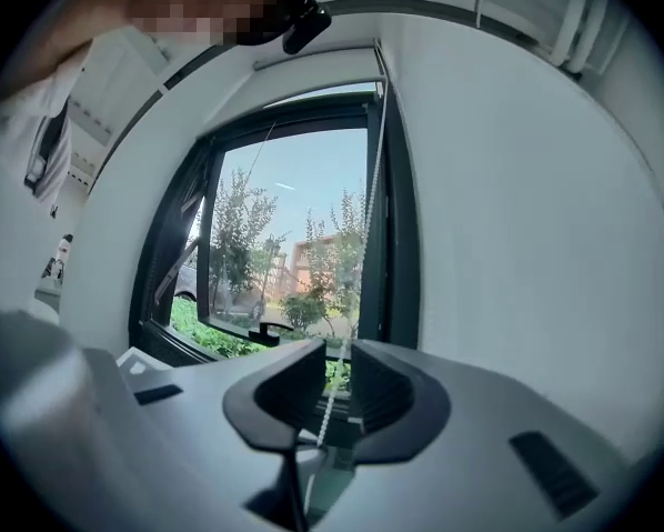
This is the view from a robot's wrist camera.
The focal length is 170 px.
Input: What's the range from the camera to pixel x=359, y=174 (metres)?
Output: 0.467 metres.
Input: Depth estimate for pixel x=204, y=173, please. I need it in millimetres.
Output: 546 millimetres.
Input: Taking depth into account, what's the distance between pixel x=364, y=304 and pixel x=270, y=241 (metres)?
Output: 0.410 metres.
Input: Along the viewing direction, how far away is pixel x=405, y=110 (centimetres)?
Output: 25.7 centimetres.
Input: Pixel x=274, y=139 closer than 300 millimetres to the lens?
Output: No.
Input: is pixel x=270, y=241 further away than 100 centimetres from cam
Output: No.
